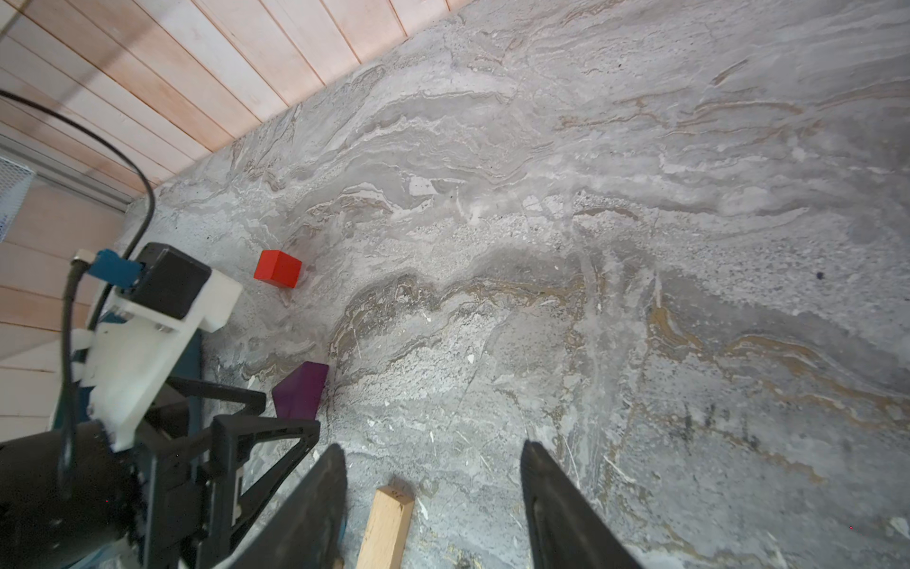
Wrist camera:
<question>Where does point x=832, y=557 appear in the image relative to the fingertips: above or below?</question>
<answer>Below.</answer>
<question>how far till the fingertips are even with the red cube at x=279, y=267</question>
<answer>About 23.8 cm.</answer>
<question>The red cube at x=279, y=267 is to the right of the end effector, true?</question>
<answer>No.</answer>
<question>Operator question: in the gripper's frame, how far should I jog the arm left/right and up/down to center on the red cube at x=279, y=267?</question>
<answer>Left by 16.5 cm, down by 4.9 cm.</answer>
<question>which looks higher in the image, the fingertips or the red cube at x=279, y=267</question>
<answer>The red cube at x=279, y=267.</answer>
